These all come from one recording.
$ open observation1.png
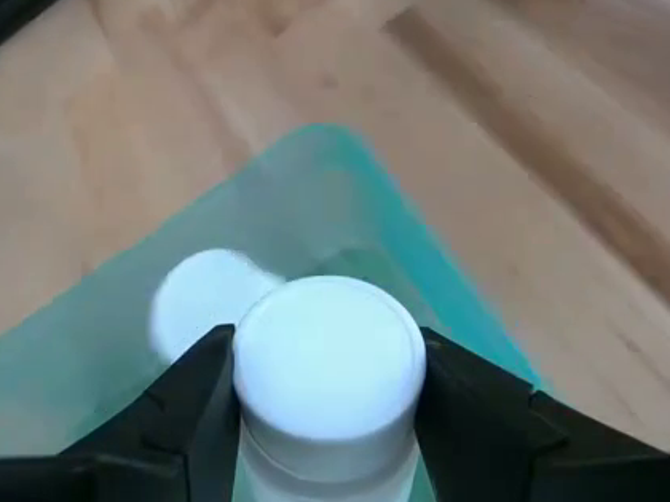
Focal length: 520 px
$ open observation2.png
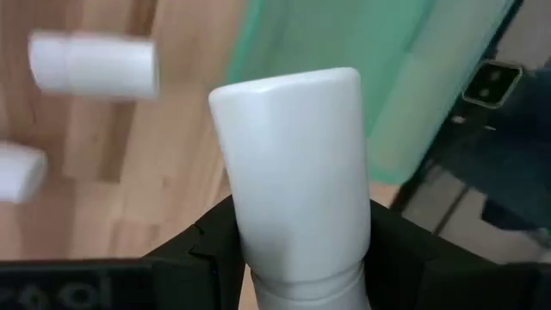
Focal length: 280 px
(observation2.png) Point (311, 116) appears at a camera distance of 7 centimeters.
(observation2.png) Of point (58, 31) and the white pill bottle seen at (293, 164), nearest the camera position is the white pill bottle seen at (293, 164).
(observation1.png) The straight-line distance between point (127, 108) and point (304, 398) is 27 centimeters.
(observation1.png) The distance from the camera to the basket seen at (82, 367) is 20 centimeters.
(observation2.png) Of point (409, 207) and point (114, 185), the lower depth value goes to point (114, 185).
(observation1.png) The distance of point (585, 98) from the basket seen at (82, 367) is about 23 centimeters.
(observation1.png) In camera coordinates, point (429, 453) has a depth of 9 centimeters.
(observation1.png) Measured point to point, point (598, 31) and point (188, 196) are 20 centimeters apart.
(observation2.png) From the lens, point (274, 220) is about 7 centimeters away.
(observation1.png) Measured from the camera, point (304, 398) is 9 centimeters away.
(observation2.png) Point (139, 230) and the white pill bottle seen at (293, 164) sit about 26 centimeters from each other.
